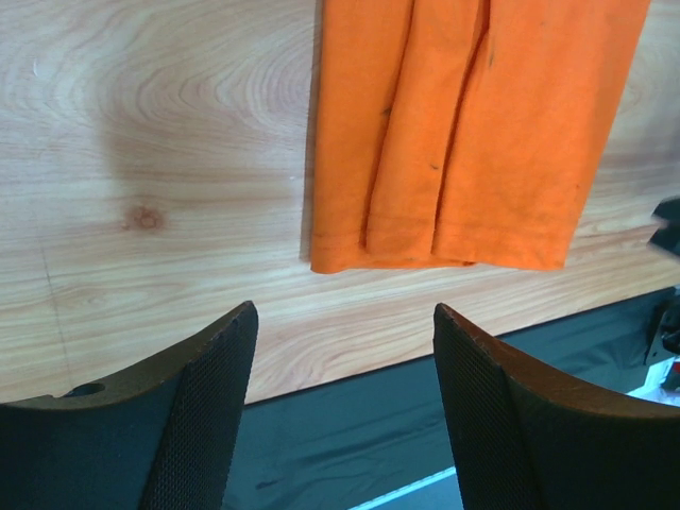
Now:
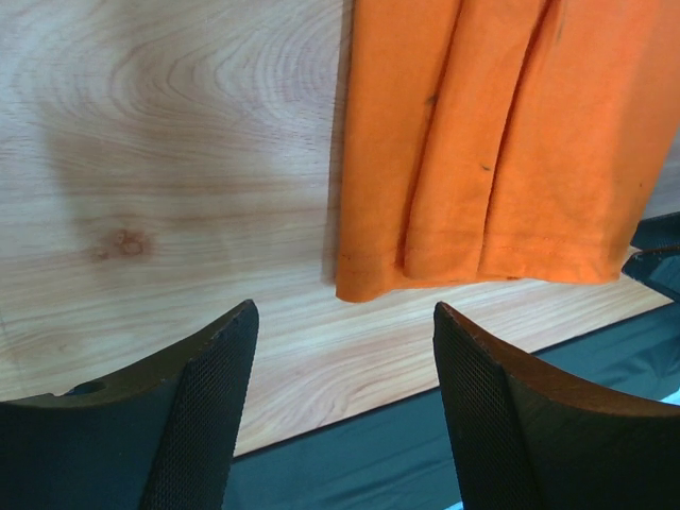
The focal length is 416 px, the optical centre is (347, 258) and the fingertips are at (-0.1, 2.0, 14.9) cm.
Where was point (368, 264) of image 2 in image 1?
[335, 242]
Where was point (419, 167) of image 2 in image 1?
[377, 165]
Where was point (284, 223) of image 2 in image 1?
[268, 208]
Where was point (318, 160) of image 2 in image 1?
[295, 158]
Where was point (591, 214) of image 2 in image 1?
[532, 209]
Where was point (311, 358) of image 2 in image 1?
[292, 325]
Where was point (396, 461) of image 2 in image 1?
[369, 428]
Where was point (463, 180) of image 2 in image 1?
[415, 176]
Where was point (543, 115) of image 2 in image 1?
[484, 126]
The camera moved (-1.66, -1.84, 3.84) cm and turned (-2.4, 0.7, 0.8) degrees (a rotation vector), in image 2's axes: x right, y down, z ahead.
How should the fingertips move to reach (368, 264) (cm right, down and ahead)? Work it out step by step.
Same point in image 1: (335, 242)
Lens distortion: small
Without the rotation = (335, 242) rotated by (2.4, -0.7, -0.8) degrees = (330, 225)
Parallax in y = 225 - 264 = -39 px
Pixels from centre = 225 - 258 = -33 px
Depth = (focal length * move down - pixels from centre * move ahead) / parallax = (416 * (-1.84) - (-33) * 3.84) / (-39) = (-765.44 - (-126.72)) / (-39) = -638.72 / (-39) = 16.4 cm
Right of the camera = (x - centre x) * depth / focal length = (368 - 347) * 16.4 / 416 = 0.8 cm
Down from the camera = (y - centre y) * depth / focal length = (264 - 258) * 16.4 / 416 = 0.2 cm
Offset = (right, down, depth) - fingertips = (0.8, 0.2, 16.4) - (-0.1, 2.0, 14.9) = (0.9, -1.8, 1.5) cm
If I closed now, would that point be between the fingertips? no
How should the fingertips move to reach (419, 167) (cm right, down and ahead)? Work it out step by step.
Same point in image 1: (377, 165)
Lens distortion: small
Without the rotation = (377, 165) rotated by (2.4, -0.7, -0.8) degrees = (371, 146)
Parallax in x = 371 - 419 = -48 px
Pixels from centre = 371 - 347 = 24 px
Depth = (focal length * move right - pixels from centre * move ahead) / parallax = (416 * (-1.66) - 24 * 3.84) / (-48) = (-690.56 - 92.16) / (-48) = -782.72 / (-48) = 16.3 cm
Right of the camera = (x - centre x) * depth / focal length = (419 - 347) * 16.3 / 416 = 2.8 cm
Down from the camera = (y - centre y) * depth / focal length = (167 - 258) * 16.3 / 416 = -3.6 cm
Offset = (right, down, depth) - fingertips = (2.8, -3.6, 16.3) - (-0.1, 2.0, 14.9) = (2.9, -5.6, 1.4) cm
If I closed now, would that point be between the fingertips? no
